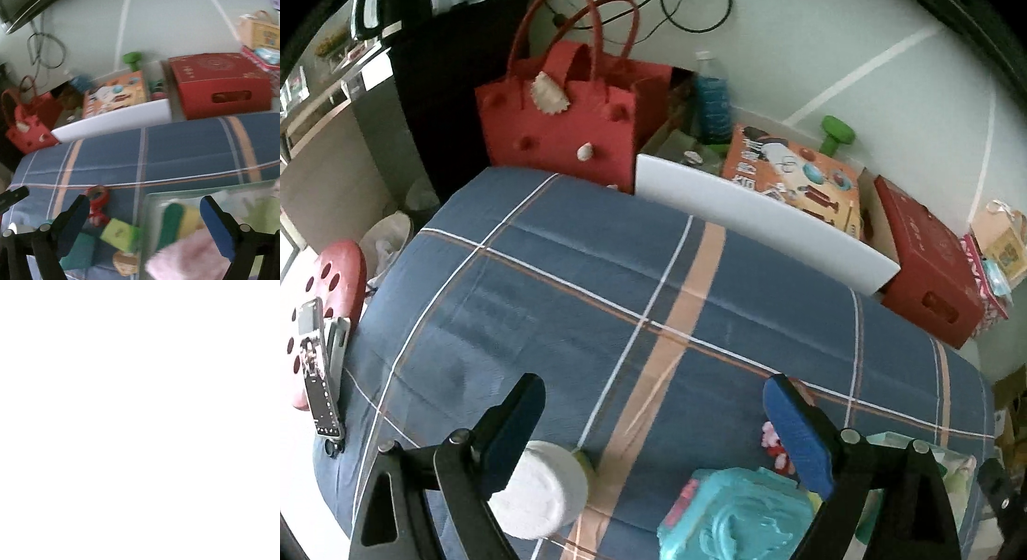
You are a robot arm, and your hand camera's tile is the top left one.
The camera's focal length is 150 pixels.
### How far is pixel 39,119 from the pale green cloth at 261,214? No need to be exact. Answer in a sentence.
As the crow flies, pixel 39,119 to the pale green cloth at 261,214 is 651 mm.

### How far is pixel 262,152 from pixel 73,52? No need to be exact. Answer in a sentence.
As the crow flies, pixel 262,152 to pixel 73,52 is 760 mm.

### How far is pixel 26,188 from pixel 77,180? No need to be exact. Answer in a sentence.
As the crow flies, pixel 26,188 to pixel 77,180 is 157 mm.

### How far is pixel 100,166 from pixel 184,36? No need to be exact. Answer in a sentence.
As the crow flies, pixel 100,166 to pixel 184,36 is 575 mm.

